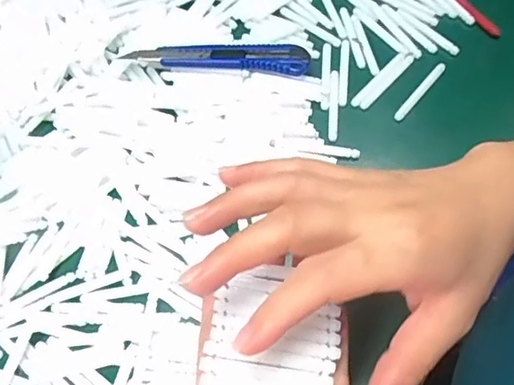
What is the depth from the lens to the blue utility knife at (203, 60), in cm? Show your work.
Edge pixels: (124, 55), (310, 65)
True span parallel to the image plane ≈ 14.1 cm
Apparent span = √((310 − 124)² + (65 − 55)²) = 186 px
Focal length ≈ 530 px
Depth = focal length × true span / apparent span = 530 × 14.1 / 186 = 40.2 cm
